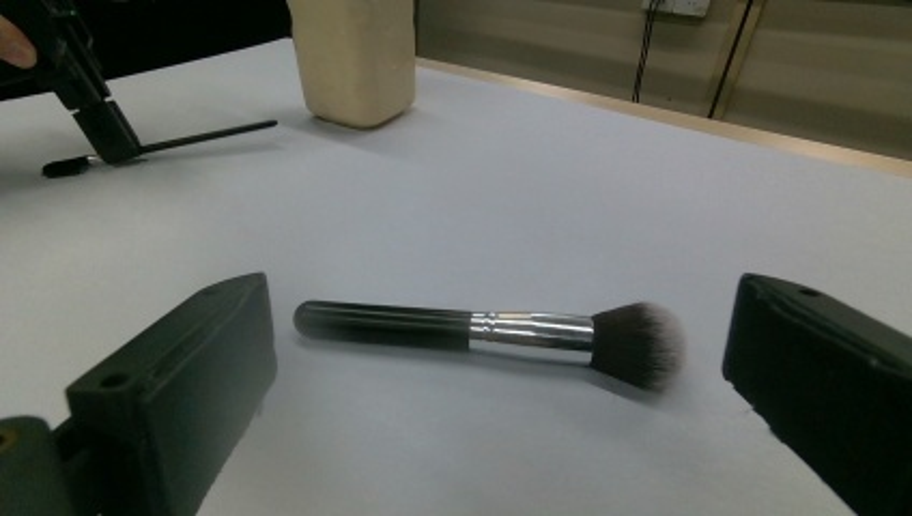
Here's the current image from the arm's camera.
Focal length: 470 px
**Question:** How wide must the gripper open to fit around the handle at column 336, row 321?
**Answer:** approximately 16 mm

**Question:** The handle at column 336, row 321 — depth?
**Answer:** approximately 204 mm

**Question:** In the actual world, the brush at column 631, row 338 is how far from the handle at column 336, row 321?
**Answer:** approximately 123 mm

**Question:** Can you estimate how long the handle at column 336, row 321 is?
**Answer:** approximately 76 mm

